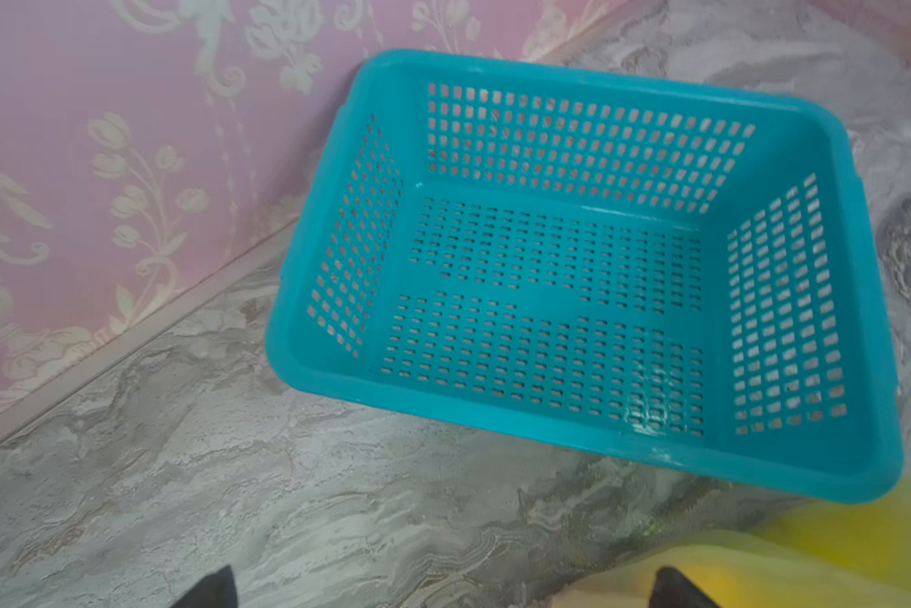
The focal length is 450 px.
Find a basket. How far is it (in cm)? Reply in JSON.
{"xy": [582, 256], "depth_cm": 39.5}
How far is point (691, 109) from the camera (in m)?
0.330
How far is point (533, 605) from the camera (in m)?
0.302
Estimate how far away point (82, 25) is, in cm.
24.0
